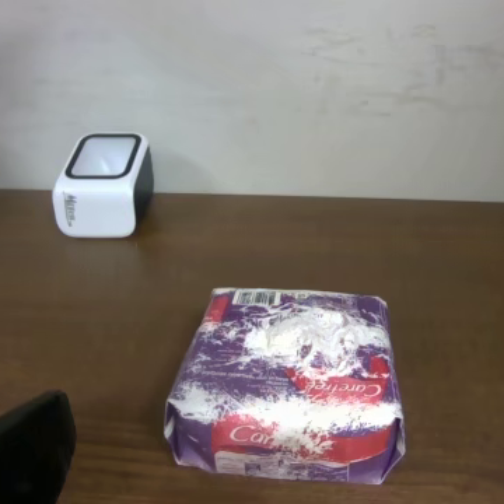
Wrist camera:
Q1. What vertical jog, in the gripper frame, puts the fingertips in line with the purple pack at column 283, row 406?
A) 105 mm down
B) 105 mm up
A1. A)

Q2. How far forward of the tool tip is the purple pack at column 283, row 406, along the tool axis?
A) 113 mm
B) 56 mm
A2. A)

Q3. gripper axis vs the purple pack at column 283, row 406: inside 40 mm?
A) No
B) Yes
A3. A)

